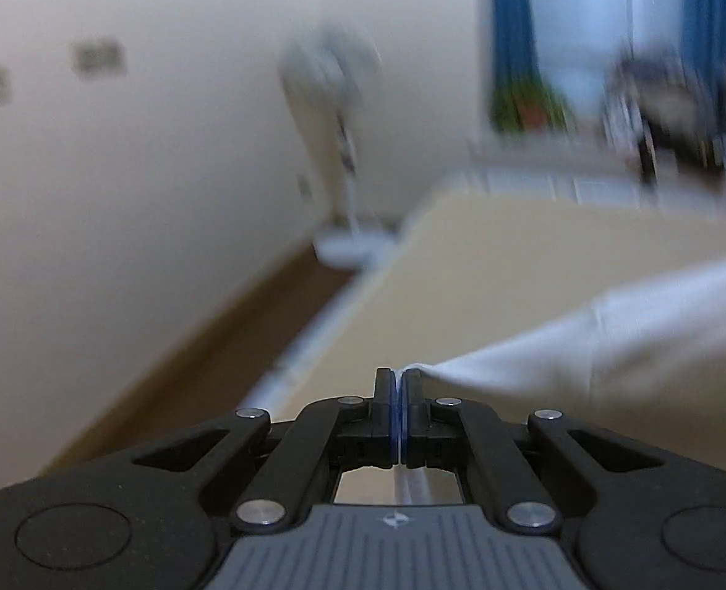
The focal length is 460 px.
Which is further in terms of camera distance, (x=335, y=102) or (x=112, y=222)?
(x=335, y=102)

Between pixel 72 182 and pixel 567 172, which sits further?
pixel 567 172

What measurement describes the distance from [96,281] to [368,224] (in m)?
1.512

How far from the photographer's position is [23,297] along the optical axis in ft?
3.150

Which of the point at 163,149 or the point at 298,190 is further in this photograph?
the point at 298,190

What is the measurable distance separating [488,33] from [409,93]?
1.814ft

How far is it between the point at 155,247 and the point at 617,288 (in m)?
1.332

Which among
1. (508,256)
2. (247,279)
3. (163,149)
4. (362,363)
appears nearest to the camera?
(362,363)

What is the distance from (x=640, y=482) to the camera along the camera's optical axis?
0.062 meters

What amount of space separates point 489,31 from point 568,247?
151.4 centimetres

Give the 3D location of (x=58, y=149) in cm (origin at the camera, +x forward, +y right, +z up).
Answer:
(99.5, -82.6, 36.8)

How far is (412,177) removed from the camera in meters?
2.211

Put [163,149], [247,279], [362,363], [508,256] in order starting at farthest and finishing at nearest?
[247,279] > [163,149] > [508,256] > [362,363]

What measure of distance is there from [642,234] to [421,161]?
1.250m

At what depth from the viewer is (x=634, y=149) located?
1.788m

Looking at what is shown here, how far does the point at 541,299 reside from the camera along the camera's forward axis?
2.855 feet

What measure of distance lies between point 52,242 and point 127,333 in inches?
15.72

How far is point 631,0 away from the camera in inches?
76.92

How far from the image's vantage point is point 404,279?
0.985 meters

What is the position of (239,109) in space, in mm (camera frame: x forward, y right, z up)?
(1659, -494, 716)

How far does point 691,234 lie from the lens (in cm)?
110.6

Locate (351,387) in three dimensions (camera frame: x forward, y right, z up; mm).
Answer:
(686, -18, -139)

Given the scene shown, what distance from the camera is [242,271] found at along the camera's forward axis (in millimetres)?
1834
